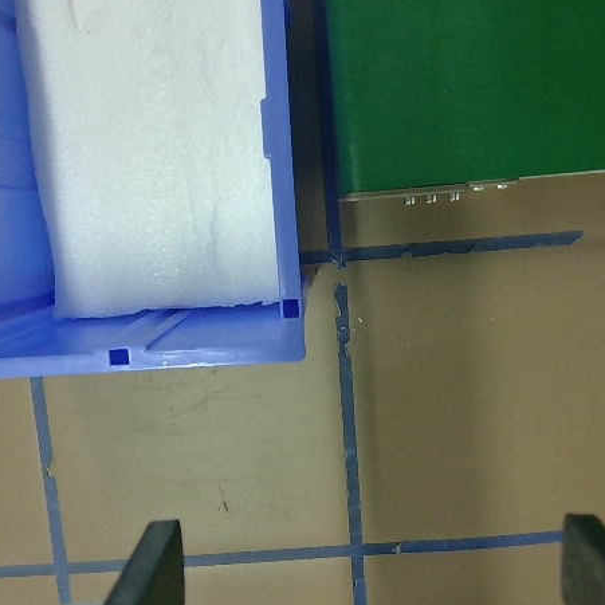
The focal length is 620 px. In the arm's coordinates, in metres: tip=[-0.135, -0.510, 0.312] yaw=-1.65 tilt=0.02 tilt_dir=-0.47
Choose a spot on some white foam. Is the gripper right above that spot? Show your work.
White foam: pixel (146, 73)
Going straight down, the gripper lands at: (335, 343)
Error right in the image ≈ -0.120 m
Error up in the image ≈ 0.188 m
Image right, in the arm's axes = (cos(yaw), sin(yaw)) = (cos(-1.65), sin(-1.65)) = (-0.079, -0.997)
Image up, in the arm's axes = (-sin(yaw), cos(yaw)) = (0.997, -0.079)
Move = error right * image right + error up * image up = -0.120 * (-0.079, -0.997) + 0.188 * (0.997, -0.079) = (0.197, 0.105) m
New position = tip + move = (-0.135, -0.510) + (0.197, 0.105) = (0.062, -0.405) m
Distance to move = sqrt(0.197^2 + 0.105^2) = 0.223 m
Lined up (within 0.02 m)? 0.223 >= 0.02, so no
